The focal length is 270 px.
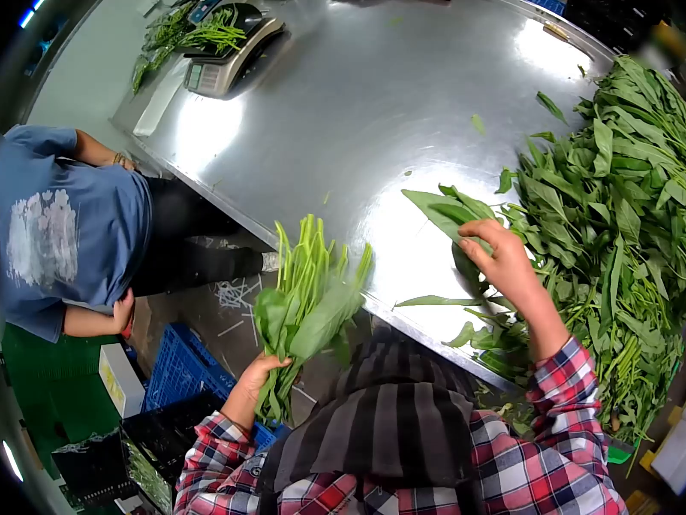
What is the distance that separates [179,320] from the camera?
1.574 m

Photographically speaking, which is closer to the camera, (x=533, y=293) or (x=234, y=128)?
(x=533, y=293)

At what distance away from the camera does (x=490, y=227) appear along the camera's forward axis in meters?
0.288

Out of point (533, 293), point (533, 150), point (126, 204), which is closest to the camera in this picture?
point (533, 293)

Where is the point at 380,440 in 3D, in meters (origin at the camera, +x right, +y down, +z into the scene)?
(0.031, 0.161, 0.190)

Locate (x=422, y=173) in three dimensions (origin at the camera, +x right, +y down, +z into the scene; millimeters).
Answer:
(147, -157, 462)

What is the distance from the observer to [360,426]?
0.217 metres

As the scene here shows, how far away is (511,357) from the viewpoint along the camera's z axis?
1.368 feet

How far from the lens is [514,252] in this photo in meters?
0.259

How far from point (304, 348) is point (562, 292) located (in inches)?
17.83

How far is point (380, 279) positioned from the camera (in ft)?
1.543

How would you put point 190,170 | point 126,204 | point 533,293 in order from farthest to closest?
point 190,170
point 126,204
point 533,293

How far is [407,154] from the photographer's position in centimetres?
47.8

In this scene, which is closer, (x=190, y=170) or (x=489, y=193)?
(x=489, y=193)

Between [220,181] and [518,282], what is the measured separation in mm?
666

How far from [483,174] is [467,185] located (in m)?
0.045

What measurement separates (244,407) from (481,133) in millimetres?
671

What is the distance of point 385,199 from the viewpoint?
477mm

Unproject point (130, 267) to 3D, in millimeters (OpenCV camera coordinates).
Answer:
(-563, 26, 528)

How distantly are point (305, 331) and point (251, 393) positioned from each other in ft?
0.491

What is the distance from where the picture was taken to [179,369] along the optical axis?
55.02 inches

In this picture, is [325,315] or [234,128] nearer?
[325,315]

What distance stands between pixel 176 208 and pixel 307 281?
0.654m
